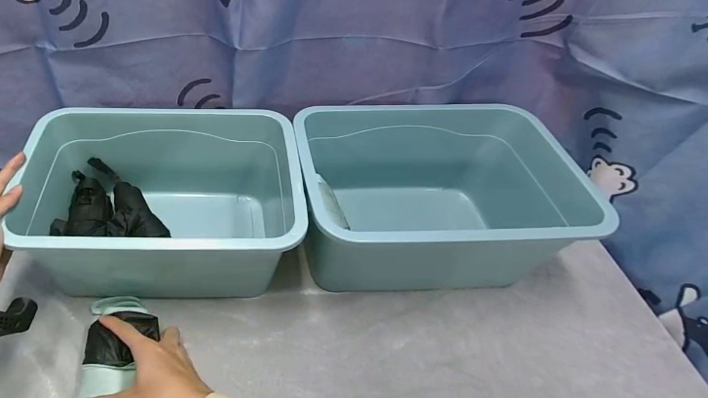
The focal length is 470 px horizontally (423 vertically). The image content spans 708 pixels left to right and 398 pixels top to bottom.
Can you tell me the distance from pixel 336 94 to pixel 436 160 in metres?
0.218

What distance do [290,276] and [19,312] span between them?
0.331 meters

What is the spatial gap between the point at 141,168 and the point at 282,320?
30.1 cm

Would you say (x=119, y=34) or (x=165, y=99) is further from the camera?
(x=165, y=99)

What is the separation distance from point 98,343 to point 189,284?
0.127 meters

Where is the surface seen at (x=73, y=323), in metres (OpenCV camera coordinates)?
(-0.334, 0.171, 0.523)

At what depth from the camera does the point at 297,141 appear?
0.564m

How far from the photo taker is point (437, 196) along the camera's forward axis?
799 millimetres

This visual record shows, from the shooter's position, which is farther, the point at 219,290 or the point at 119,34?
the point at 219,290

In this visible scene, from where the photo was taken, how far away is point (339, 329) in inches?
23.86

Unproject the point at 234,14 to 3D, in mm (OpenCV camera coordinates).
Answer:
(-129, -232, 496)

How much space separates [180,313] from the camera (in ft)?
1.880

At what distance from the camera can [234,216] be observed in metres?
0.682

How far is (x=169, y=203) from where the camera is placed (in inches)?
26.22

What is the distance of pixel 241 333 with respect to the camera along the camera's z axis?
57.5 cm

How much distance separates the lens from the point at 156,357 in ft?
1.434

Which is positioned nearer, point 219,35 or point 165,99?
point 219,35

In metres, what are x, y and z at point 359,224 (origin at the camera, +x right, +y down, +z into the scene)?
(0.007, 0.043, 0.768)

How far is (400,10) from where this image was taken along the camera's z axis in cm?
57.2

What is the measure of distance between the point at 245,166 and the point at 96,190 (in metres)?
0.219

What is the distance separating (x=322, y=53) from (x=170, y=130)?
233mm
